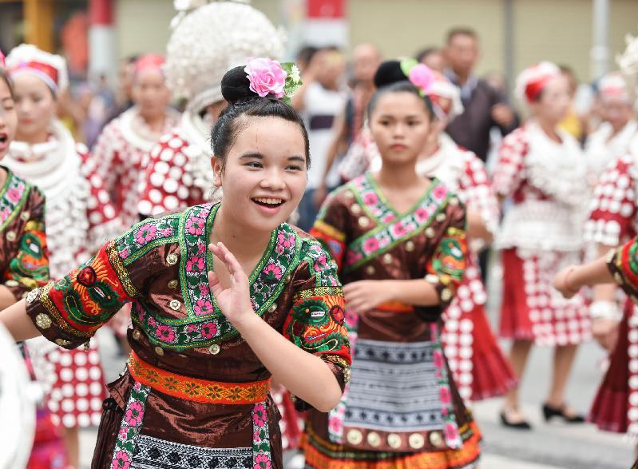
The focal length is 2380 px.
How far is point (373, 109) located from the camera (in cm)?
919

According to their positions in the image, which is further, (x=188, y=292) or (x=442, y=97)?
(x=442, y=97)

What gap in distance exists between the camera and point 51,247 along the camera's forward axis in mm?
10153

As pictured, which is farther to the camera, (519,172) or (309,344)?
(519,172)

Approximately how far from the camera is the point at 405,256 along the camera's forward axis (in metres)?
8.58

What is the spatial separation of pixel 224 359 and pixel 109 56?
136ft

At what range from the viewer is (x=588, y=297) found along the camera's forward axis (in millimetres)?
14570

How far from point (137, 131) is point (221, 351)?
26.8 ft

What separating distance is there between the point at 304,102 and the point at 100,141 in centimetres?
394

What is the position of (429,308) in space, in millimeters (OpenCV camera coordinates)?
(392, 262, 8460)

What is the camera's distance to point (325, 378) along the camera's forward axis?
5.45 m

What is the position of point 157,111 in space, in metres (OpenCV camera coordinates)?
(-0.99, -0.75, 14.57)

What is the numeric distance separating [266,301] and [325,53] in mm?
13699

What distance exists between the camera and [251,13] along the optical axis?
10041 mm

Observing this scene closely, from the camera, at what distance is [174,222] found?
5.98 metres

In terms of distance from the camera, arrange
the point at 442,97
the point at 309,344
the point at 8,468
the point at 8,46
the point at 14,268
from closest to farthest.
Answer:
the point at 8,468
the point at 309,344
the point at 14,268
the point at 442,97
the point at 8,46

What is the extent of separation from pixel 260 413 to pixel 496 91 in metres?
11.8

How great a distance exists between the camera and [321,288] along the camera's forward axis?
5936 mm

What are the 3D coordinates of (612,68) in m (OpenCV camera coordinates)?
(5.25, -2.97, 42.56)

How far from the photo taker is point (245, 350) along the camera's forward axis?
5.93 metres

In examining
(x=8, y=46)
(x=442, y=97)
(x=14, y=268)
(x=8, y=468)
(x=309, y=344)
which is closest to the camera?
(x=8, y=468)

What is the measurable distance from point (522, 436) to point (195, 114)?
404 centimetres
